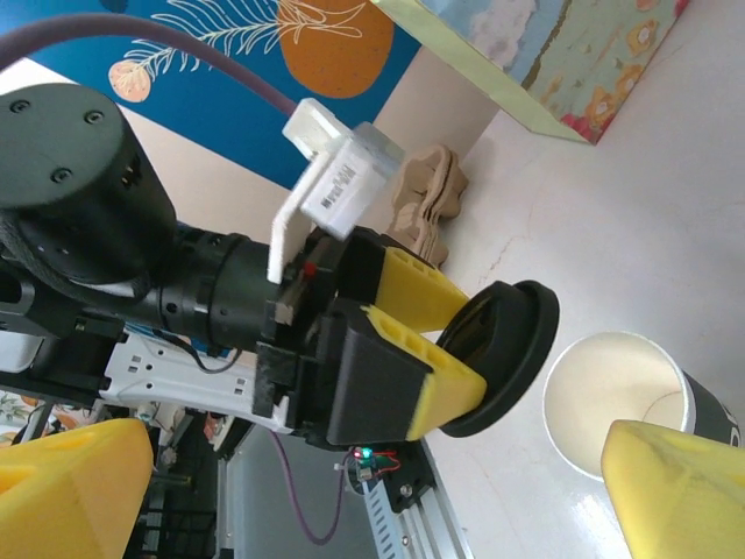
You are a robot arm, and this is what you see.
What distance along the pointing axis separates the jaws from the open cup at pixel x=614, y=402?
Options: 33 centimeters | 18 centimeters
18 centimeters
For this frame, decide whether the end effector is aligned with the lid at pixel x=513, y=351 to within 4.3 centimeters.
Options: No | Yes
No
Compute the lateral displacement of the open cup at pixel x=614, y=402 from the center of the fingertips.
Options: right: 17 centimeters | left: 17 centimeters
right: 17 centimeters
How far past the fingertips, in the pointing direction, is the lid at pixel x=513, y=351?
Options: 10 centimeters | 5 centimeters | 42 centimeters | 20 centimeters
10 centimeters
